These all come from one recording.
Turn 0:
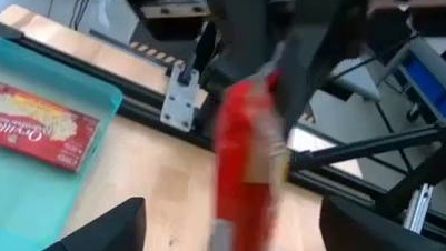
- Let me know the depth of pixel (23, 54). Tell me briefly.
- 47.0 centimeters from the camera.
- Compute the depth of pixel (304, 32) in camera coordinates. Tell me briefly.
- Roughly 16.3 centimeters from the viewpoint.
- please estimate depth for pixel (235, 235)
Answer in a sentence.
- The depth is 11.1 centimeters.
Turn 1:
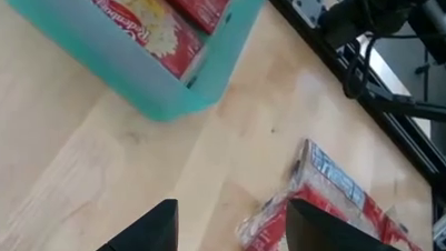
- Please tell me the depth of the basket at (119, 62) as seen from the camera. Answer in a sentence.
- The depth is 27.0 centimeters.
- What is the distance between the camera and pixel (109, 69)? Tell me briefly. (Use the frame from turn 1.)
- 28.1 centimeters.
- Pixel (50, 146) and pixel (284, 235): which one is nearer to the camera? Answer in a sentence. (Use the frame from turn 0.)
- I'd say pixel (50, 146).
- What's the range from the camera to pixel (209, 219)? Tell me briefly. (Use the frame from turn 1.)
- Depth: 32.1 centimeters.
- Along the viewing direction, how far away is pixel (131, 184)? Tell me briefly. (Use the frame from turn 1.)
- Approximately 28.2 centimeters.
